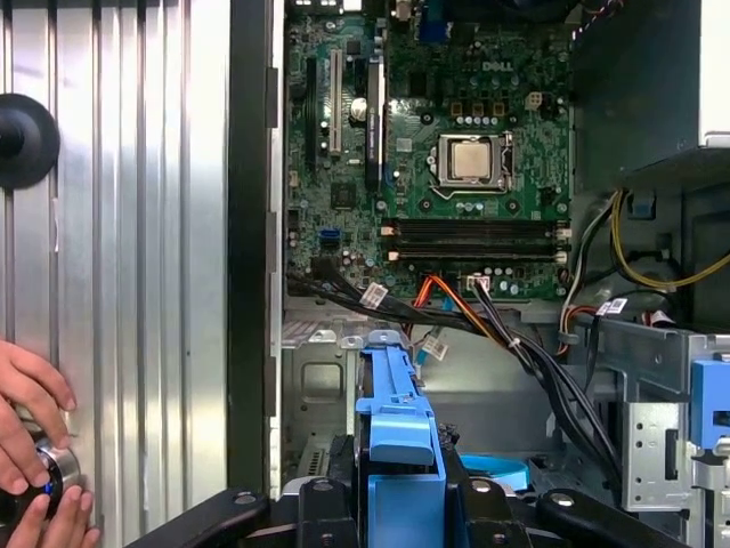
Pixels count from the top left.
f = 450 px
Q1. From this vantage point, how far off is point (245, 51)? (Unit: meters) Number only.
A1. 0.230

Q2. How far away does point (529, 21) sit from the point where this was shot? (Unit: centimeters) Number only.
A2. 33.8

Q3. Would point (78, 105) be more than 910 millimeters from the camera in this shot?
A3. no

